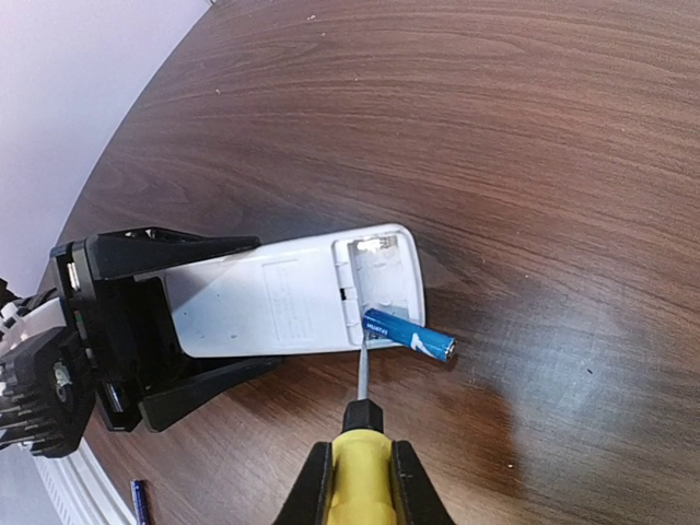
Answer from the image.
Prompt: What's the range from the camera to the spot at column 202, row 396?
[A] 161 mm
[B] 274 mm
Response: A

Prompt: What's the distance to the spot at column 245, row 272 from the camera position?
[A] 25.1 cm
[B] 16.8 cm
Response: B

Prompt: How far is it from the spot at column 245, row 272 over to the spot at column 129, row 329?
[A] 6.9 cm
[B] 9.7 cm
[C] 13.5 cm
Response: A

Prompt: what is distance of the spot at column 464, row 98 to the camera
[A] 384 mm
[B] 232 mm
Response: B

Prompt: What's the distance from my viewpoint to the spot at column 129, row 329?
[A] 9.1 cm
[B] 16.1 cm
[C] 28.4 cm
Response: B

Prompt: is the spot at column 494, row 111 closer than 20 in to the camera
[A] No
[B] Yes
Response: B

